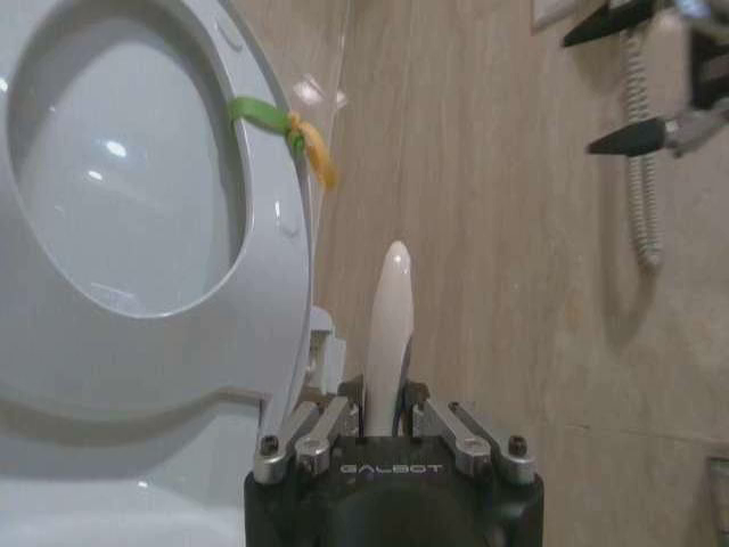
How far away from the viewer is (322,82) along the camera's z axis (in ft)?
3.328

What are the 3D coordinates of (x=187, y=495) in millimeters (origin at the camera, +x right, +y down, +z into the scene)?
(-182, 165, 373)

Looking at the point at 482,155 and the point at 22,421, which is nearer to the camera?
the point at 22,421

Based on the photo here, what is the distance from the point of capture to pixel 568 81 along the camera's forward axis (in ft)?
1.987

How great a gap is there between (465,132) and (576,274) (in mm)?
313

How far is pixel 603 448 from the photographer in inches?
17.90

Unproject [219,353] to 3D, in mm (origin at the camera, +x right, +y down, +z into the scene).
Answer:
(-151, 58, 378)

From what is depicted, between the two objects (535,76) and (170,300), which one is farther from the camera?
(535,76)

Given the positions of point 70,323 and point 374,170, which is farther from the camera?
point 374,170

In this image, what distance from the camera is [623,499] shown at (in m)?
0.429

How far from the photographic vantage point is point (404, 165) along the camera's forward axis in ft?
2.681

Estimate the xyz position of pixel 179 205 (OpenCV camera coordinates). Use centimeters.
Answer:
(-21.6, -6.4, 42.4)

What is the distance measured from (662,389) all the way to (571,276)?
0.152 m

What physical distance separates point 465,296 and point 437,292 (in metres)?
0.056

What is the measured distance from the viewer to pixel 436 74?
82.5 cm

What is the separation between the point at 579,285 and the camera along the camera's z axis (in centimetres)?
52.0

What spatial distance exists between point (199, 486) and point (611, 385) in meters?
0.496

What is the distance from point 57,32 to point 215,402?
0.309m

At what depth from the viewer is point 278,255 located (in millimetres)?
423

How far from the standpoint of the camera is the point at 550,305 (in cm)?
54.0

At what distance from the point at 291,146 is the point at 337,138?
542mm

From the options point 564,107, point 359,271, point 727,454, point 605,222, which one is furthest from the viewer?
point 359,271

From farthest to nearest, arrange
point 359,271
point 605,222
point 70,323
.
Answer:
point 359,271 > point 605,222 > point 70,323
